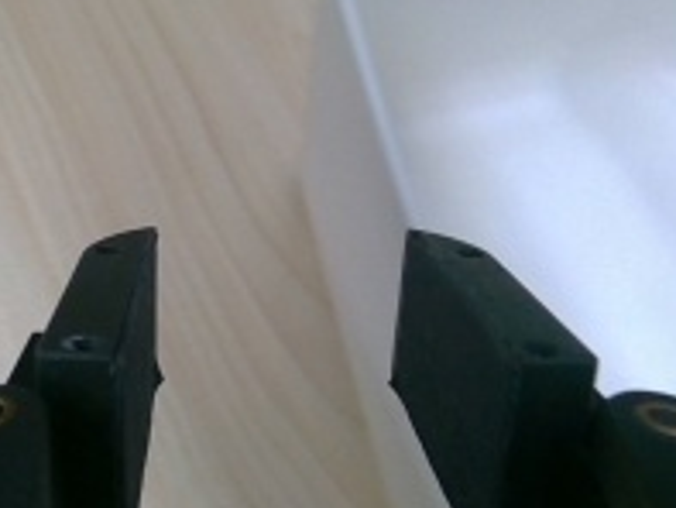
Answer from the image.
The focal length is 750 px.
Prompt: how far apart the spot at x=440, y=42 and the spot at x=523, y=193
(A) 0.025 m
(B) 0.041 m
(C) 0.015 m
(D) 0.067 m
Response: (D) 0.067 m

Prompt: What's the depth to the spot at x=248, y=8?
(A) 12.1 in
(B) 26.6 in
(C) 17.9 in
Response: (A) 12.1 in

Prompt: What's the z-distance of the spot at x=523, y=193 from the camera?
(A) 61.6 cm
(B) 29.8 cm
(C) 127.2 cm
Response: (B) 29.8 cm

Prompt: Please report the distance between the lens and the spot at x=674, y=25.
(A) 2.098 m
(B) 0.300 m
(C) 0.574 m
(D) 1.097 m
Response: (B) 0.300 m

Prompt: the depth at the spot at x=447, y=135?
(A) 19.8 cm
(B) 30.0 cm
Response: (B) 30.0 cm

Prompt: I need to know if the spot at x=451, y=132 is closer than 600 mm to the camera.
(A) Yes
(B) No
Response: (A) Yes

